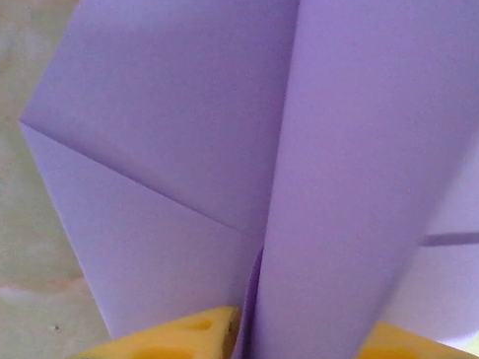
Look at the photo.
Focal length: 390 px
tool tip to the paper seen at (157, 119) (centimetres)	5.1
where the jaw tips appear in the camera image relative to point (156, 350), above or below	above
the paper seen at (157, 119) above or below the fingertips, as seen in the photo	above
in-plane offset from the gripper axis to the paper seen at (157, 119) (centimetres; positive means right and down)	(-2.4, -4.4)
